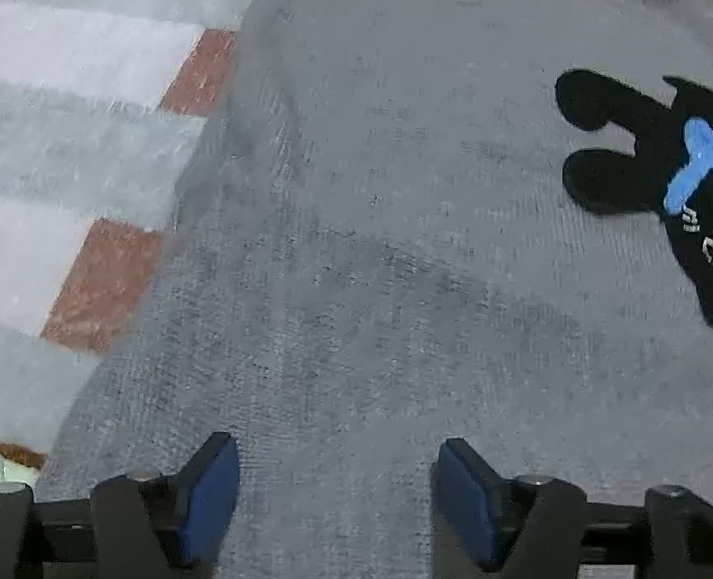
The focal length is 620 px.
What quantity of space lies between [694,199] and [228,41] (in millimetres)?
261

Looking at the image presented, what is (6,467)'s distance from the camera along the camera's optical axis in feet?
0.56

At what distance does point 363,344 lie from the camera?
0.688 feet

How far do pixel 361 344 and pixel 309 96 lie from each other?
129 millimetres

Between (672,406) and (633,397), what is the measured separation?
0.83 inches

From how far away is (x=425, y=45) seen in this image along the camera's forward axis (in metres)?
0.32

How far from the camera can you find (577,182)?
0.922 ft

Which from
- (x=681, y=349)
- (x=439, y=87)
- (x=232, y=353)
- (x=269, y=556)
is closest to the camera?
(x=269, y=556)

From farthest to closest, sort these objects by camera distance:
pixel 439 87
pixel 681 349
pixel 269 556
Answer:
pixel 439 87
pixel 681 349
pixel 269 556

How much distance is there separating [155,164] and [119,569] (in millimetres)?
206

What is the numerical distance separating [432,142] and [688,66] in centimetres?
25.1

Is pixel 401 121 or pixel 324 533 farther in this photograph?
pixel 401 121

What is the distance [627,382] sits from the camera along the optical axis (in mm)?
227

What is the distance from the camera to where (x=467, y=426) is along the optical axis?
19.9 centimetres

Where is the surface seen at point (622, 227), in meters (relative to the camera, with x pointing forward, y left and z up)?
(0.272, -0.125, 0.030)

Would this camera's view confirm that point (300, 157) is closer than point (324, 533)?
No

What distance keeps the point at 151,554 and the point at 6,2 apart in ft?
1.17

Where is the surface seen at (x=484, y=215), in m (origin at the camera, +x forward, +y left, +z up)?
(0.258, -0.054, 0.031)

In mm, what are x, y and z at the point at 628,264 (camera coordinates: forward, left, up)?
(261, -123, 12)

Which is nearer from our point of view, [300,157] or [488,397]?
[488,397]

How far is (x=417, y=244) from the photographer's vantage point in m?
0.24

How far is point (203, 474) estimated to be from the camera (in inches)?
4.56

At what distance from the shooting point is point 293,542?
0.523 ft
